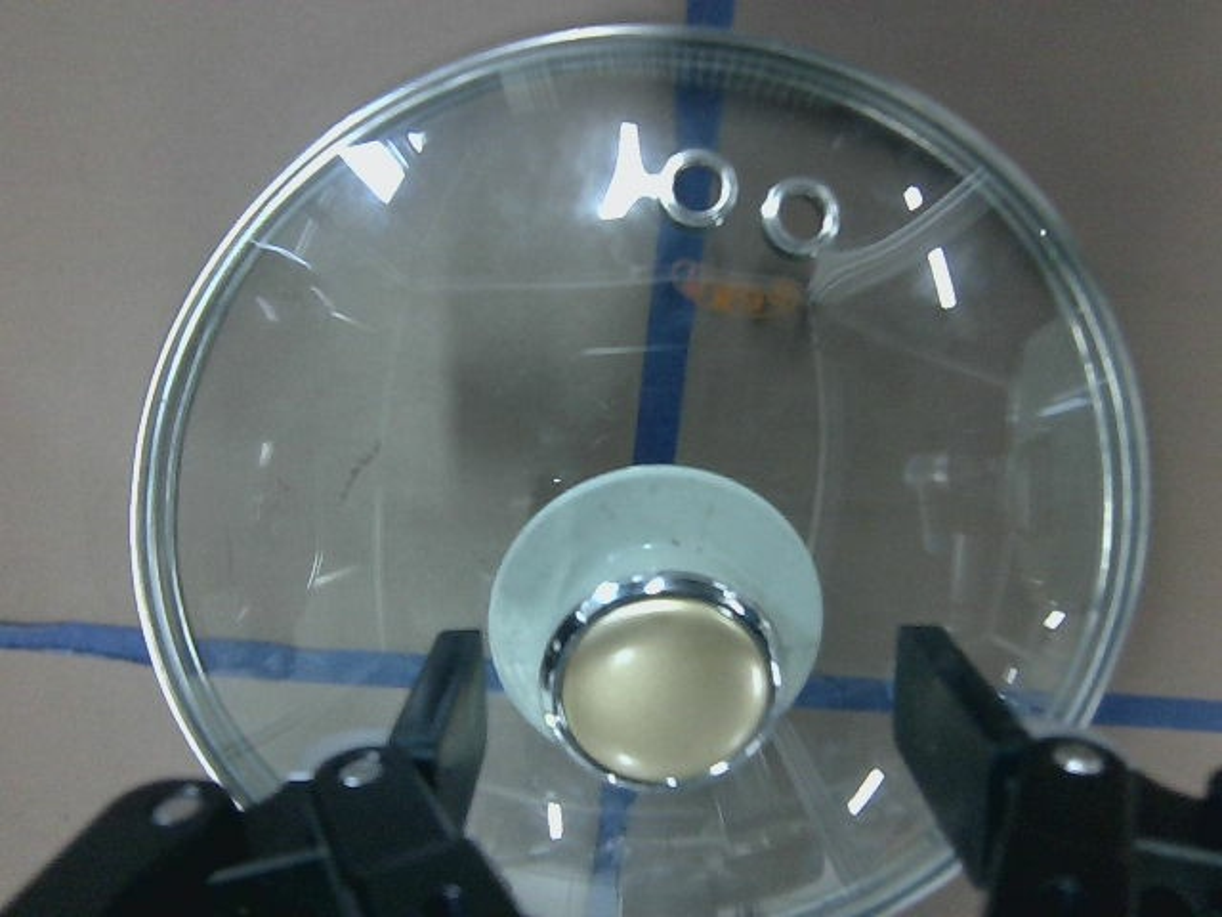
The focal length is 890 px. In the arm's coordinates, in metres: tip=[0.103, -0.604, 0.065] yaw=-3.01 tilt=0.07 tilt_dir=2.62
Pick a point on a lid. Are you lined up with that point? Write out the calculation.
Lid: pixel (592, 253)
Spot straight below the gripper: (691, 672)
Offset right in the picture ≈ -0.016 m
Offset up in the picture ≈ 0.072 m
Picture right, in the arm's axes = (cos(yaw), sin(yaw)) = (cos(-3.01), sin(-3.01)) = (-0.991, -0.131)
Picture up, in the arm's axes = (-sin(yaw), cos(yaw)) = (0.131, -0.991)
Move = offset right * picture right + offset up * picture up = -0.016 * (-0.991, -0.131) + 0.072 * (0.131, -0.991) = (0.025, -0.069) m
Goal = tip + move = (0.103, -0.604) + (0.025, -0.069) = (0.128, -0.673) m
Distance to move = sqrt(0.025^2 + (-0.069)^2) = 0.073 m
Lined up (within 0.02 m)? 0.073 >= 0.02, so no
